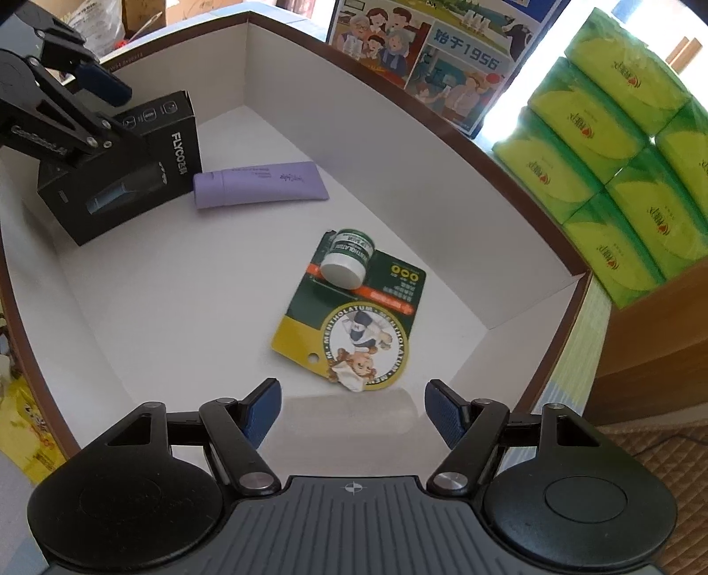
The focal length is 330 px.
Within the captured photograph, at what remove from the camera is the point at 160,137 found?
179 mm

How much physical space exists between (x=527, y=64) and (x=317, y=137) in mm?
243

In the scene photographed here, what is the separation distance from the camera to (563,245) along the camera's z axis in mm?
165

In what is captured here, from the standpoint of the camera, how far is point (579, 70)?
0.21m

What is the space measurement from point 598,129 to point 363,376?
341mm

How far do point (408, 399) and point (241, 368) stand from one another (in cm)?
11.7

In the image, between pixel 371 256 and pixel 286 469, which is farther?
pixel 371 256

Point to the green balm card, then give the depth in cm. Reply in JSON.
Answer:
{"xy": [354, 310], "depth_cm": 24.0}

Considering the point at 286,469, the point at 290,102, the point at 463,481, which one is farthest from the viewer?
the point at 290,102

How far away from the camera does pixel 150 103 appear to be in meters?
0.18

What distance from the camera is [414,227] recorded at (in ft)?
0.82

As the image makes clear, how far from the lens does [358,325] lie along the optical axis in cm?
23.6

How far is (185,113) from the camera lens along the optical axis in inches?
7.09

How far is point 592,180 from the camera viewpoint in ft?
0.90

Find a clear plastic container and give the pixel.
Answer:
[354,405]

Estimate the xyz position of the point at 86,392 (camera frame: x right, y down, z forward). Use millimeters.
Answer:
(-137, 45, 126)

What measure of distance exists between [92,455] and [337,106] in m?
0.25

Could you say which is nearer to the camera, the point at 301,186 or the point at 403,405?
the point at 403,405

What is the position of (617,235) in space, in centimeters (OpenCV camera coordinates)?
(29.8, -7.9, 27.8)
